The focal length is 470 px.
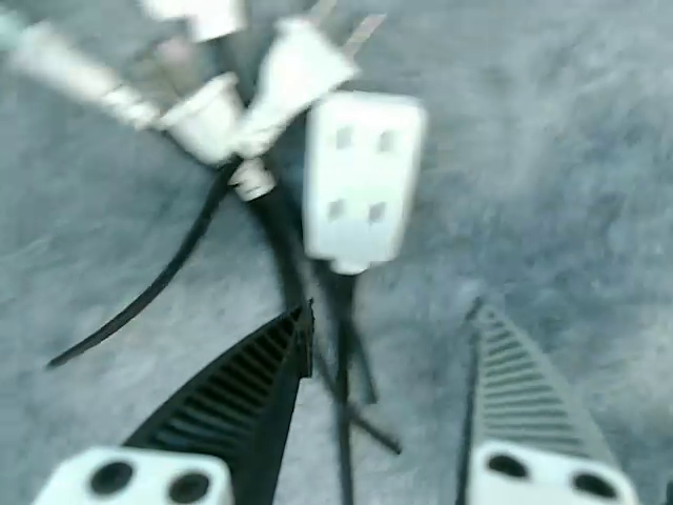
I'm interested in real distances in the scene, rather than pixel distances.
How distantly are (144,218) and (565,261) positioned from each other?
158 millimetres

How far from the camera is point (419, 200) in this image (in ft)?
0.555

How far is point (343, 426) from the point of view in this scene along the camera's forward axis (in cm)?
20.1

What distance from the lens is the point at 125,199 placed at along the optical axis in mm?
185

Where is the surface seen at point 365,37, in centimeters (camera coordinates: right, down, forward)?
(0.9, -7.1, 15.6)

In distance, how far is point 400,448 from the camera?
0.659ft

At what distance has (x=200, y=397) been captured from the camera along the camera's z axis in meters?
0.095

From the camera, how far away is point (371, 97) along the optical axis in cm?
16.0

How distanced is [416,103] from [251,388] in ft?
0.356

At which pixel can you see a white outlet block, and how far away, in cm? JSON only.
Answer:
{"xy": [364, 174], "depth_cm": 16.3}

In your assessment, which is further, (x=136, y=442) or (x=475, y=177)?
(x=475, y=177)

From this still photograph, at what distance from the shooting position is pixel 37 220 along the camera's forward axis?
0.628 feet

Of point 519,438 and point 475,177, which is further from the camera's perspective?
point 475,177

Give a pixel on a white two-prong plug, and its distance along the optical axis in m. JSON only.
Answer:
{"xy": [300, 69], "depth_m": 0.161}

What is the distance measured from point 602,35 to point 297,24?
9.6 centimetres

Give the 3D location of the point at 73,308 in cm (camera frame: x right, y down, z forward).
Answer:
(-11.1, 2.2, 20.1)

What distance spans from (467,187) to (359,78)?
5.3cm

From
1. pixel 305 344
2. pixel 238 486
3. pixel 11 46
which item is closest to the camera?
pixel 238 486

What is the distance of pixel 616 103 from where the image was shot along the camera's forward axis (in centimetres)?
15.2
